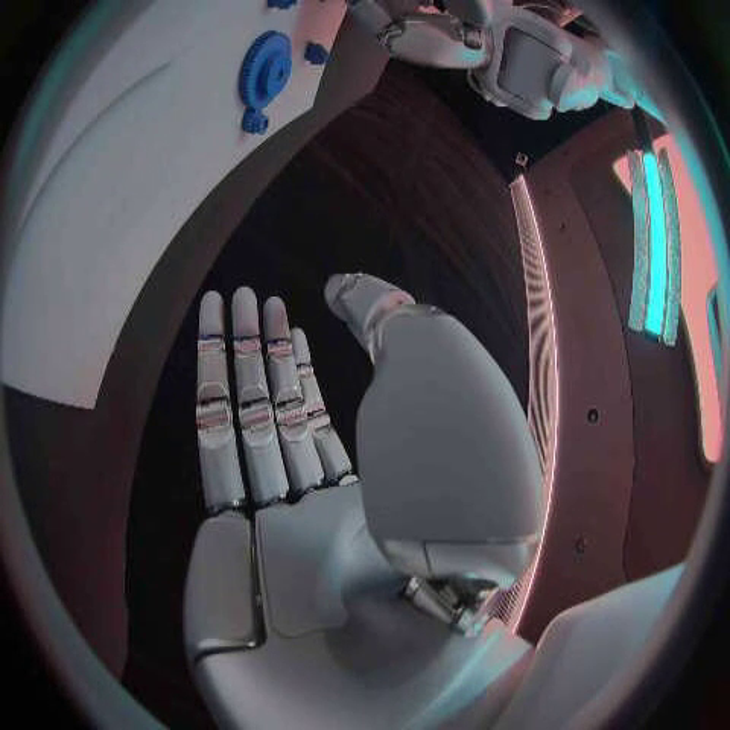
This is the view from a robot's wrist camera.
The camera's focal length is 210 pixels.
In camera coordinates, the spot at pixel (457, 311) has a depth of 36 inches.
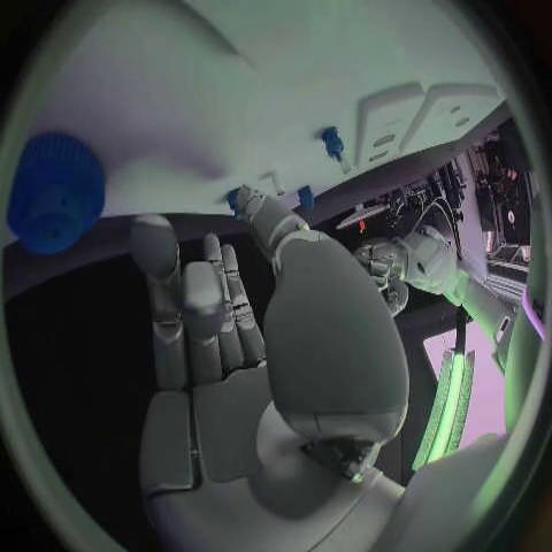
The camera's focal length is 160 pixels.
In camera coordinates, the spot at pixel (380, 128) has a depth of 3 inches.
